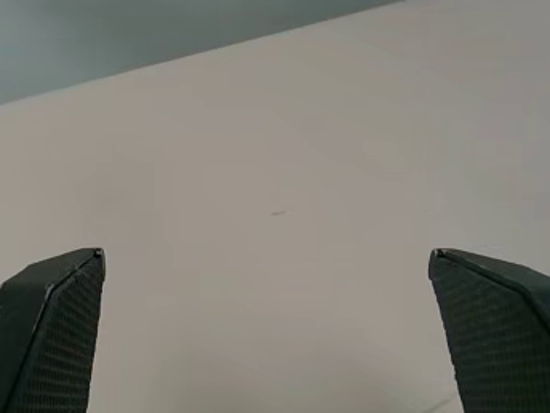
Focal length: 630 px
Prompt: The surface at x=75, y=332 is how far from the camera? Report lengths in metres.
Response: 0.079

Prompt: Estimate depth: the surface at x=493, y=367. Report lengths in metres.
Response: 0.085

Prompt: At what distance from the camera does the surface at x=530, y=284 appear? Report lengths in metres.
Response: 0.082

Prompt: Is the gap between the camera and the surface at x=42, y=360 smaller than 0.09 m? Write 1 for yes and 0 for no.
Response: 1

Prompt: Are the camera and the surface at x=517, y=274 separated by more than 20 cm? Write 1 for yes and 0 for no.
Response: 0

